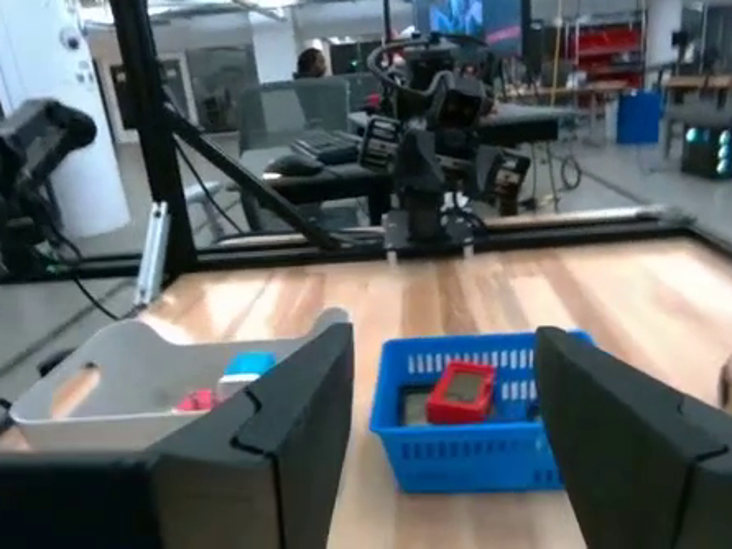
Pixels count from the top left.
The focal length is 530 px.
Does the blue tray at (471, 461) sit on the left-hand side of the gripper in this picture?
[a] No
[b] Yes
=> [a]
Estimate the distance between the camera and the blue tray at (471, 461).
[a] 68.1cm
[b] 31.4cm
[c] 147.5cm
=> [b]
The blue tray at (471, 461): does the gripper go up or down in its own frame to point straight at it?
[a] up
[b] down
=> [b]
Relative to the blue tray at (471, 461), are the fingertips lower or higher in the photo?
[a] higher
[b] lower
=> [a]
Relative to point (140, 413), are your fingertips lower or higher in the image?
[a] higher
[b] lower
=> [a]
